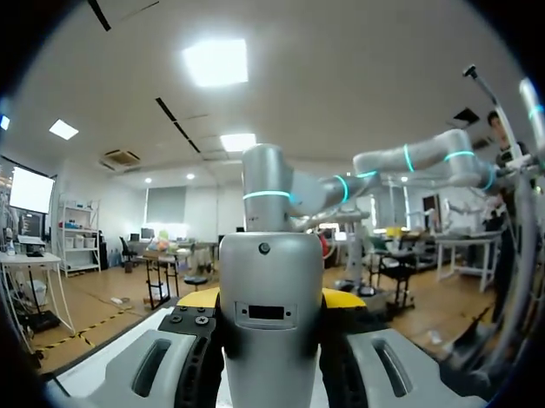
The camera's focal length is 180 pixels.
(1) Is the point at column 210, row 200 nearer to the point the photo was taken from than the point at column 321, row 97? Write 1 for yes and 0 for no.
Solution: 0
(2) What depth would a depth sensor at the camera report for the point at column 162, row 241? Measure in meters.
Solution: From where the picture was taken, the point at column 162, row 241 is about 1.82 metres away.
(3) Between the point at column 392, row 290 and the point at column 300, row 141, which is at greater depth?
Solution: Out of the point at column 392, row 290 and the point at column 300, row 141, the one further from the camera is the point at column 300, row 141.
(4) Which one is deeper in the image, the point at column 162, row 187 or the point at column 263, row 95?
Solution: Between the point at column 162, row 187 and the point at column 263, row 95, the one that lies farther from the camera is the point at column 162, row 187.
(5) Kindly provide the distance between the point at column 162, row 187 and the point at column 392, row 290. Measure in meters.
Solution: The point at column 392, row 290 lies at a distance from the point at column 162, row 187 of about 6.20 metres.
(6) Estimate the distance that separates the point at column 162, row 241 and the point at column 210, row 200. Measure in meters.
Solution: The direct distance between the point at column 162, row 241 and the point at column 210, row 200 works out to 3.31 metres.
